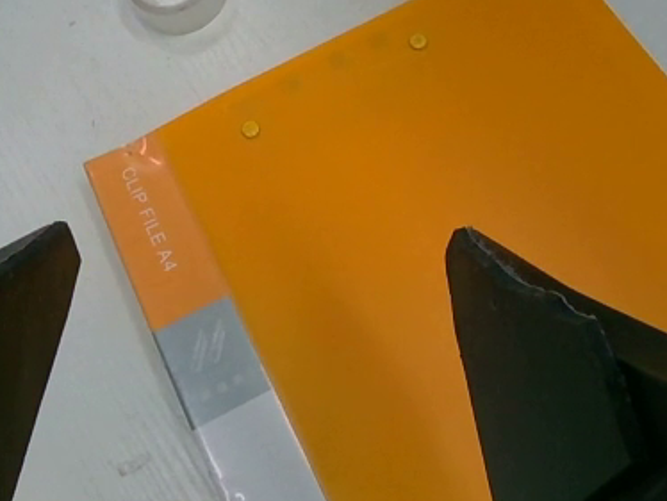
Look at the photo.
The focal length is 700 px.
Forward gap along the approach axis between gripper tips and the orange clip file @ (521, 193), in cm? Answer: around 9.5 cm
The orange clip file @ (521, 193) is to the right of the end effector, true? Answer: yes
